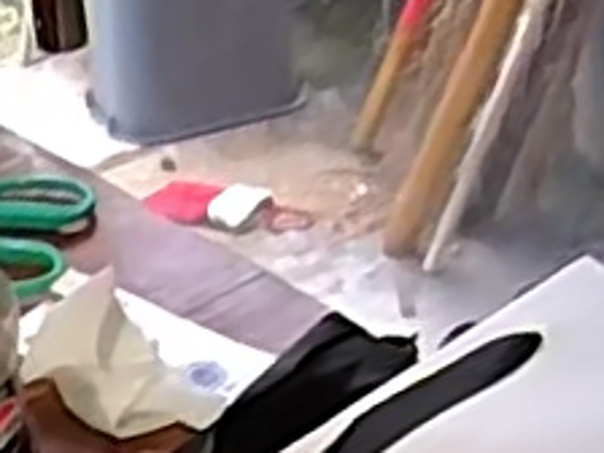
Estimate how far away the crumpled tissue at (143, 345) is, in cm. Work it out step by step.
Opposite edges: (27, 311), (221, 413)
Actual span: about 9.3 cm
Span in the image = sqrt((221 - 27)^2 + (413 - 311)^2) = 219 px
Focal length: about 1540 px
Distance from the camera = focal length * actual span / span in the image = 1540 * 9.3 / 219 = 65.4 cm
